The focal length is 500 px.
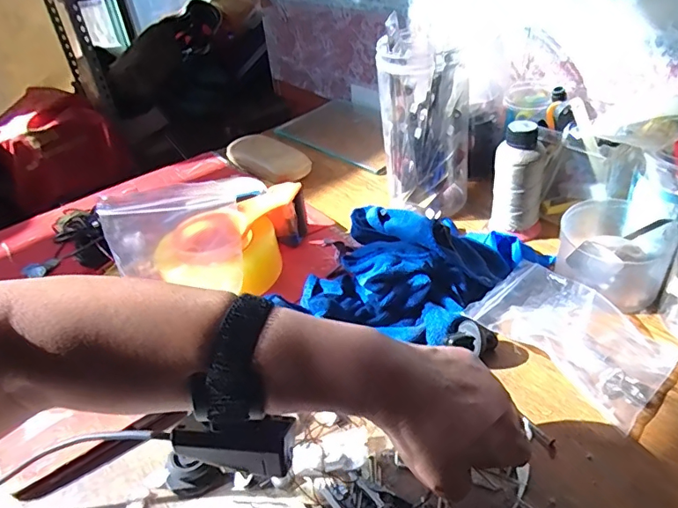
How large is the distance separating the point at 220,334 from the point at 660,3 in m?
0.522

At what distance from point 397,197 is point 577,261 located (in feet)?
0.746

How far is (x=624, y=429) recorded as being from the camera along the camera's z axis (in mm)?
362

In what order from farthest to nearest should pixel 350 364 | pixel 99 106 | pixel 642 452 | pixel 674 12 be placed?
pixel 99 106, pixel 674 12, pixel 642 452, pixel 350 364

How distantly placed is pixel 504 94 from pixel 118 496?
571mm

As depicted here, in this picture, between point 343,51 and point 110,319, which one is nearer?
point 110,319

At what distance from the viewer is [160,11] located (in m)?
1.638

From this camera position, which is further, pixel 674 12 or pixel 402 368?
pixel 674 12

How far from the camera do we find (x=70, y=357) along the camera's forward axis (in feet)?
0.789

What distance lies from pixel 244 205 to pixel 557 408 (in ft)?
1.168

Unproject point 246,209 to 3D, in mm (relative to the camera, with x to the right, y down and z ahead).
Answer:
(-97, -48, 530)

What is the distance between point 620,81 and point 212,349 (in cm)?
52.3

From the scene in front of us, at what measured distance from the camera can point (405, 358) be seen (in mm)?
284

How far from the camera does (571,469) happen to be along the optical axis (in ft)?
1.132

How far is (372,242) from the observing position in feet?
1.585

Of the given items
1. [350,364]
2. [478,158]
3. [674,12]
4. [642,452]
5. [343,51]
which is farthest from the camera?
[343,51]

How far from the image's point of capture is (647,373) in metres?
0.394

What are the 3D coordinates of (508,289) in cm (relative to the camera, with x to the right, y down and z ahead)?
(15.6, 3.2, 45.6)

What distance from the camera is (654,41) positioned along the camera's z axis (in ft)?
1.628

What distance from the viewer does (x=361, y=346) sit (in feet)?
0.920

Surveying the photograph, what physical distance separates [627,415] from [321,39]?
0.784 m

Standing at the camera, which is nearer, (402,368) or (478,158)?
(402,368)

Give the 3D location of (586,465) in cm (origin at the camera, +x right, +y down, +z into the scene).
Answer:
(17.4, 14.8, 34.7)
